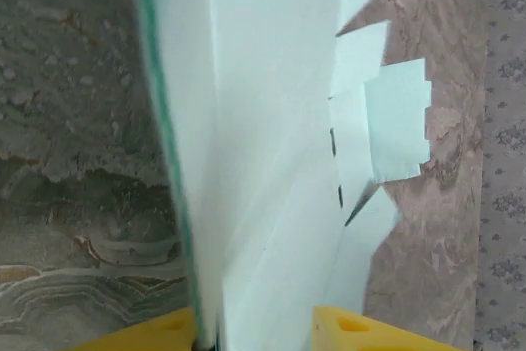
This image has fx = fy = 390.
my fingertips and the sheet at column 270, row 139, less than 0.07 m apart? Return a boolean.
False
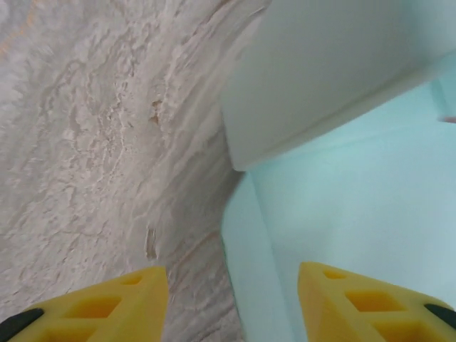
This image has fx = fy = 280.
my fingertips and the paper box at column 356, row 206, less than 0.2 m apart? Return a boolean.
True
